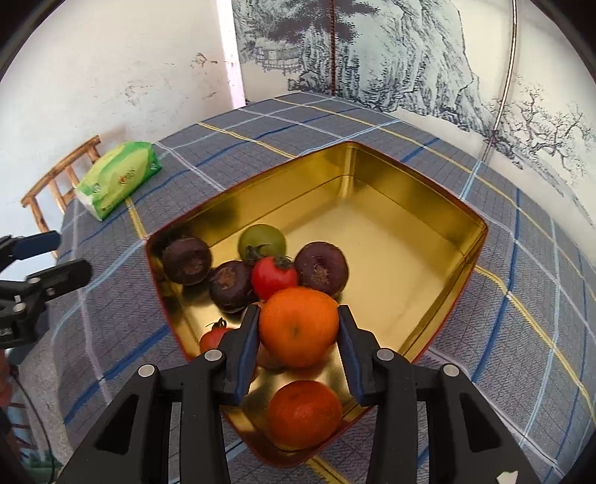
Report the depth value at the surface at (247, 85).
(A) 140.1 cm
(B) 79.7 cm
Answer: B
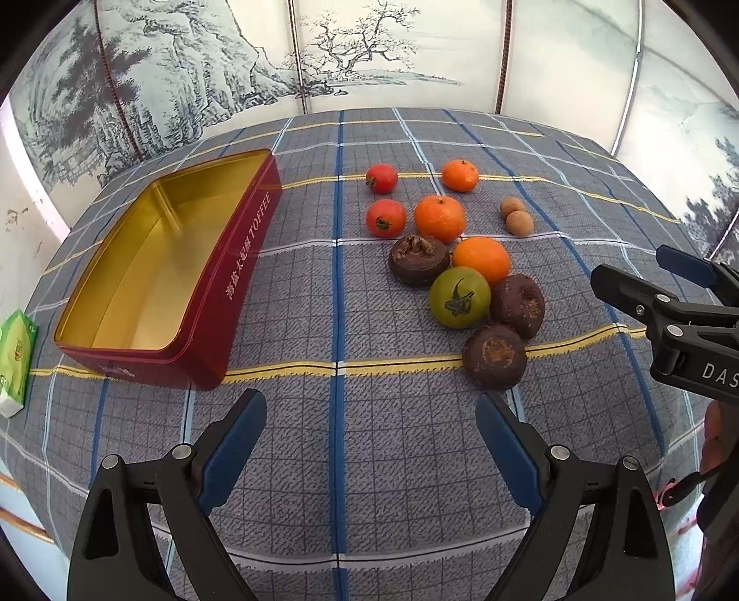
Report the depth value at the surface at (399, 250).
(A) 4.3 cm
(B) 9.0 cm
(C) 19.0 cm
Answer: C
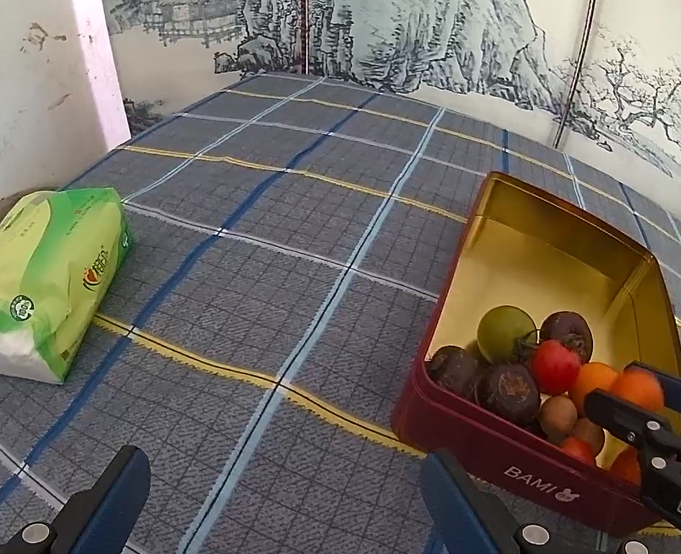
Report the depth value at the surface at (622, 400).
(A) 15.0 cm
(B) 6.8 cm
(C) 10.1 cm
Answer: A
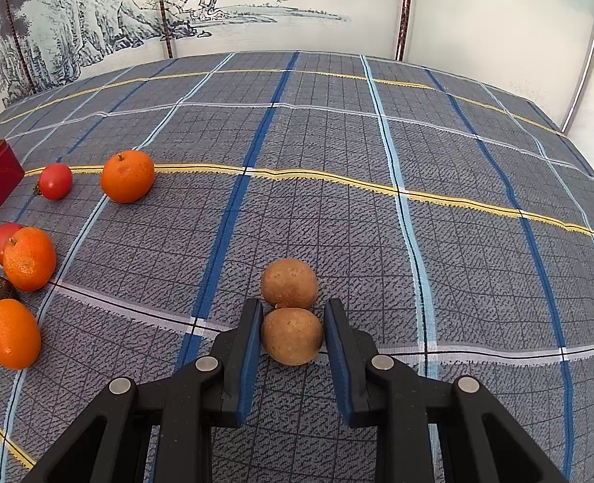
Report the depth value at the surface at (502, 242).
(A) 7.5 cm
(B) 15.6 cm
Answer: B
